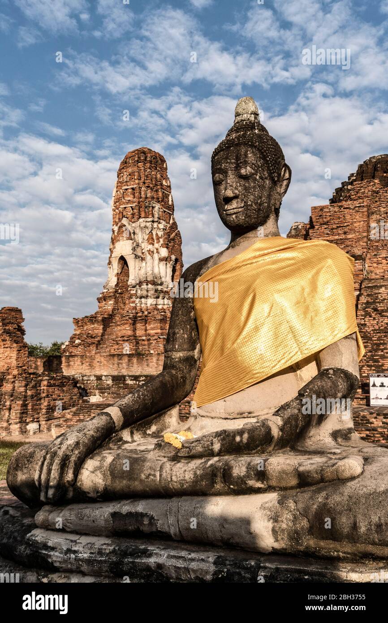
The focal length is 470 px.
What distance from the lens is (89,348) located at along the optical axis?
18531mm

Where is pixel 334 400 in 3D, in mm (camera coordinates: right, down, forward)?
(839, 531, 2812)

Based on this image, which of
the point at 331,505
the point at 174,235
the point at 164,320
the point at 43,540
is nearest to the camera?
the point at 331,505

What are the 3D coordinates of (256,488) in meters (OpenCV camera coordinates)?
(0.31, 0.87, 2.32)

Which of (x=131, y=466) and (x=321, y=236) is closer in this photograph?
(x=131, y=466)

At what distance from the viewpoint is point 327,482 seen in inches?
86.7

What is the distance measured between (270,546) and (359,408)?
22.5ft

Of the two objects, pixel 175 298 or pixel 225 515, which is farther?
pixel 175 298

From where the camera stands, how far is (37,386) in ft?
54.2

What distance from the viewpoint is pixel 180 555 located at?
7.45ft

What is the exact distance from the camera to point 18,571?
2586mm

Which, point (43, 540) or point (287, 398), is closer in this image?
point (43, 540)

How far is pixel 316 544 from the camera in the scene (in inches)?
82.7

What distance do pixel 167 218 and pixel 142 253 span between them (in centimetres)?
226

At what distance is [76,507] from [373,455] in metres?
1.64

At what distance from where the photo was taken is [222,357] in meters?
3.16

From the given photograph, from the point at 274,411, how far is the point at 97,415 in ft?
3.68

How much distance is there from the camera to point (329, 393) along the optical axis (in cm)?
278

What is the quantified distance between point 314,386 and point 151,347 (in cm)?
1382

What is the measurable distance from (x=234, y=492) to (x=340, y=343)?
47.1 inches

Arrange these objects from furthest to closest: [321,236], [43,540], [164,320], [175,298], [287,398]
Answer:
[164,320] > [321,236] > [175,298] > [287,398] > [43,540]

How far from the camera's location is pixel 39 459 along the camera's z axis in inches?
110

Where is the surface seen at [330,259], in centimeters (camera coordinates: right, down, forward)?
(91, -34, 313)
